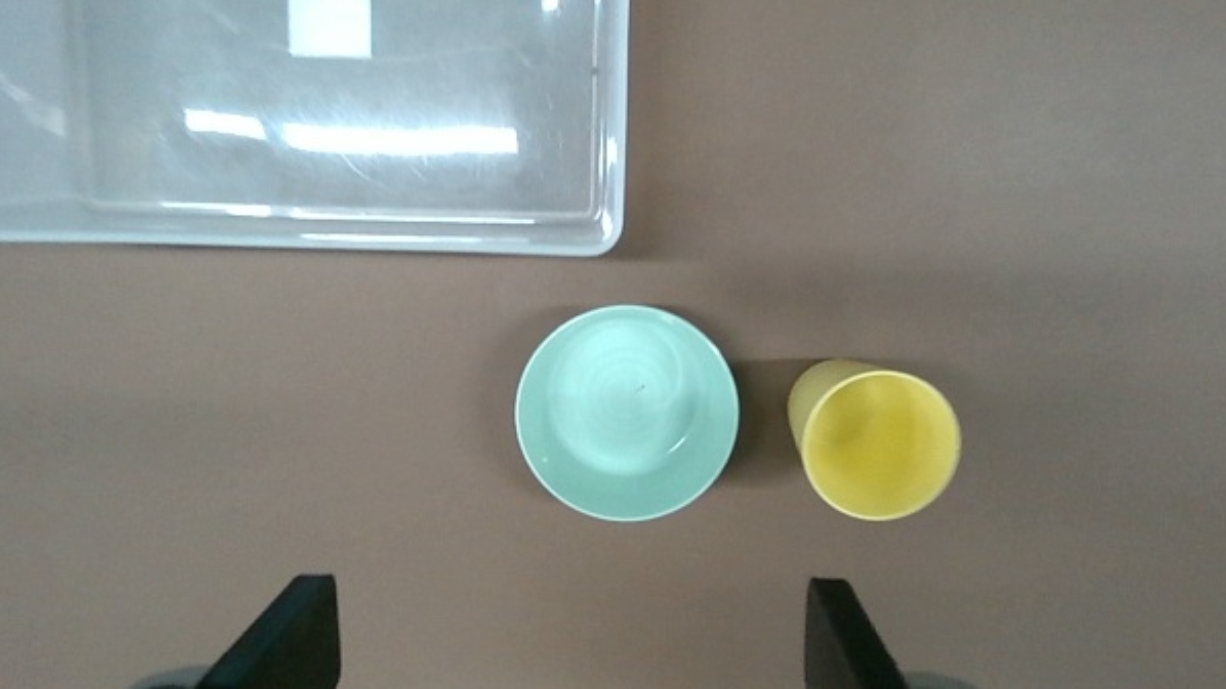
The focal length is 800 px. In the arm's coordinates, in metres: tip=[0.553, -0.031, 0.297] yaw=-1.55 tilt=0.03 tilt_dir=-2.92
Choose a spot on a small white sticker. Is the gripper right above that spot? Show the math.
Small white sticker: pixel (331, 27)
Going straight down, the gripper lands at: (601, 373)
Gap right in the picture ≈ -0.142 m
Gap up in the picture ≈ 0.196 m
Picture right, in the arm's axes = (cos(yaw), sin(yaw)) = (cos(-1.55), sin(-1.55)) = (0.021, -1.000)
Picture up, in the arm's axes = (-sin(yaw), cos(yaw)) = (1.000, 0.021)
Move = gap right · picture right + gap up · picture up = -0.142 · (0.021, -1.000) + 0.196 · (1.000, 0.021) = (0.193, 0.146) m
New position = tip + move = (0.553, -0.031) + (0.193, 0.146) = (0.746, 0.115) m
Distance to move = √(0.193² + 0.146²) = 0.242 m
Lined up (within 0.02 m)? 0.242 ≥ 0.02, so no
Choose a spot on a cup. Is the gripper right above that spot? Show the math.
Cup: pixel (876, 433)
Going straight down, the gripper lands at: (601, 373)
Gap right in the picture ≈ 0.153 m
Gap up in the picture ≈ -0.033 m
Picture right, in the arm's axes = (cos(yaw), sin(yaw)) = (cos(-1.55), sin(-1.55)) = (0.021, -1.000)
Picture up, in the arm's axes = (-sin(yaw), cos(yaw)) = (1.000, 0.021)
Move = gap right · picture right + gap up · picture up = 0.153 · (0.021, -1.000) + (-0.033) · (1.000, 0.021) = (-0.030, -0.154) m
New position = tip + move = (0.553, -0.031) + (-0.030, -0.154) = (0.523, -0.185) m
Distance to move = √((-0.030)² + (-0.154)²) = 0.157 m
Lined up (within 0.02 m)? 0.157 ≥ 0.02, so no
